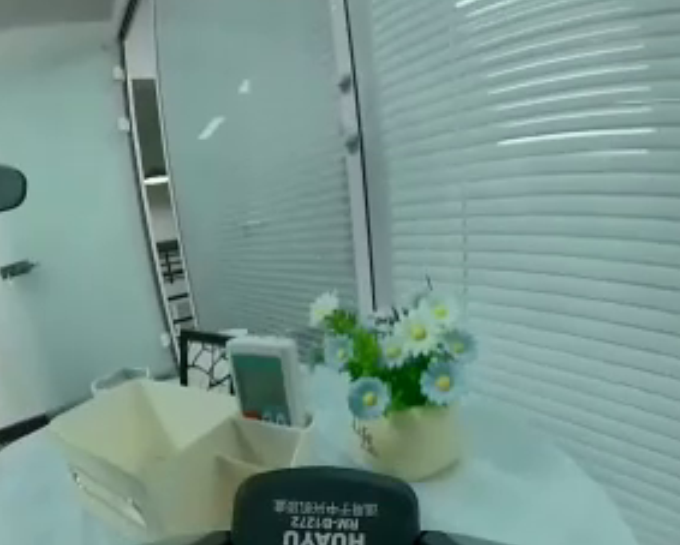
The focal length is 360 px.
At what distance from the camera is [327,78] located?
0.638 meters

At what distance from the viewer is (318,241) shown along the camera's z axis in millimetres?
734

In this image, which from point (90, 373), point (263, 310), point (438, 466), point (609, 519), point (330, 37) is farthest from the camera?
point (90, 373)

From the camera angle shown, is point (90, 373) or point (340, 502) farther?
point (90, 373)

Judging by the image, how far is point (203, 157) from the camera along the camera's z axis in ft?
3.685

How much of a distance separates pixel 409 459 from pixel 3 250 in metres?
2.430

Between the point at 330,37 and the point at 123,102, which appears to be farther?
the point at 123,102

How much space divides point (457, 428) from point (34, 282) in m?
2.385

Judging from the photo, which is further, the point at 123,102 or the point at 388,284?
the point at 123,102

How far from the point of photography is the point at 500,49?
40.5 centimetres

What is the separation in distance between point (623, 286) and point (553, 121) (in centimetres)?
19.7

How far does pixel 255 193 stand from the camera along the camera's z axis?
901mm

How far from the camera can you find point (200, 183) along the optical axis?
1177mm

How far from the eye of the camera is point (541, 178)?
0.399 meters

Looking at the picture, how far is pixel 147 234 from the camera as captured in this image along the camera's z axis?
7.168ft

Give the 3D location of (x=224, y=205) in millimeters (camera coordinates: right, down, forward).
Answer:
(-334, -204, 1056)

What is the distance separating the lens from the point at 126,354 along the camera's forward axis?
2.081 metres

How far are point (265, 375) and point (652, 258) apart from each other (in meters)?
0.392

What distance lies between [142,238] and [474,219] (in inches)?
86.80

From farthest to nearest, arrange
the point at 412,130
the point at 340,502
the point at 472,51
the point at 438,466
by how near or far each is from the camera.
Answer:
the point at 412,130 → the point at 472,51 → the point at 438,466 → the point at 340,502

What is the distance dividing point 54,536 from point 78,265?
2.137 meters

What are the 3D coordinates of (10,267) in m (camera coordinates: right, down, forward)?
(-1.859, -0.129, 1.670)

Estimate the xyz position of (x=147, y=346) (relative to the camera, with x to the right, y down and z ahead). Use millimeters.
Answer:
(-1264, 445, 2172)
